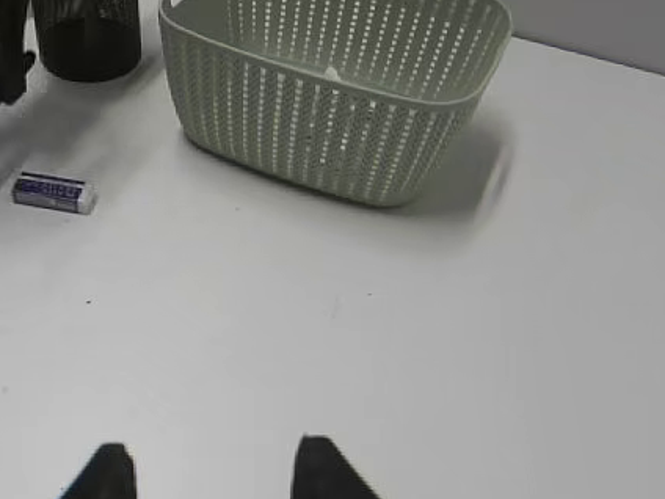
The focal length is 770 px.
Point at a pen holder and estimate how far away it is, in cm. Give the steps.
Position in the image: (85, 27)
Edges: (36, 37), (140, 37)
Size in pixels = 140 - 36 = 104 px
Real size ≈ 7.5 cm
Distance from the camera = focal length × real size / size in pixels = 770 × 7.5 / 104 = 55.5 cm
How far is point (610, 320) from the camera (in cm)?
45.0
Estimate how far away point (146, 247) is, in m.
0.469
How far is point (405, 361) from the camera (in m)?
0.422
